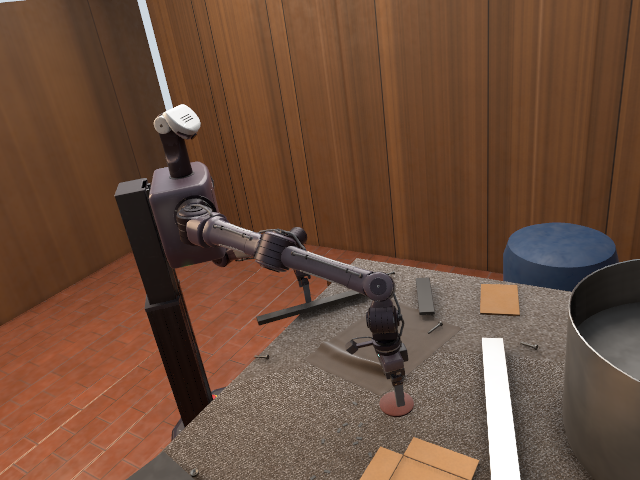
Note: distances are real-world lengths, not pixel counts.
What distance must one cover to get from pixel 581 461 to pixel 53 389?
2.73 metres

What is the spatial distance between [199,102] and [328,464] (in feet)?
11.15

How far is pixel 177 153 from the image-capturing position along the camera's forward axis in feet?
5.24

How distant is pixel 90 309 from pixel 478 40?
305.0 cm

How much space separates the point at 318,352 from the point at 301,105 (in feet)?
7.71

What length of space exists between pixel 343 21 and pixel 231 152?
1428mm

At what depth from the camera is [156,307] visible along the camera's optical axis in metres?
1.72

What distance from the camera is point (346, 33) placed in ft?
10.41

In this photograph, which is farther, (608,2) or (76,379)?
(76,379)

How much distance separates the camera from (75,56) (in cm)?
383.4

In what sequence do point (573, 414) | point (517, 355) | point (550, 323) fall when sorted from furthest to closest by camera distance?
point (550, 323) > point (517, 355) > point (573, 414)

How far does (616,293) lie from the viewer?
1.28 meters

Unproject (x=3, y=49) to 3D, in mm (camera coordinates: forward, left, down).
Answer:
(3411, 2085, -1255)

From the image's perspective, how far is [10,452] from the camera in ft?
8.18

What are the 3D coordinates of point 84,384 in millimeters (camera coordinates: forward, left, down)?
(2890, 1315, 807)

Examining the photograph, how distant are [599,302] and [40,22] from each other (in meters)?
3.88

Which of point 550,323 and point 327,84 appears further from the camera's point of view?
point 327,84

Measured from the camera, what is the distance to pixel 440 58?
9.664 ft

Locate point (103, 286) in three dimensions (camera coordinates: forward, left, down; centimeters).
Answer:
(394.2, 164.8, 35.4)

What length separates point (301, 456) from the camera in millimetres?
1254

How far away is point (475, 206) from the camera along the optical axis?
3.23m

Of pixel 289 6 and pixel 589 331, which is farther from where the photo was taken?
pixel 289 6

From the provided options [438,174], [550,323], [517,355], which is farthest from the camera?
[438,174]
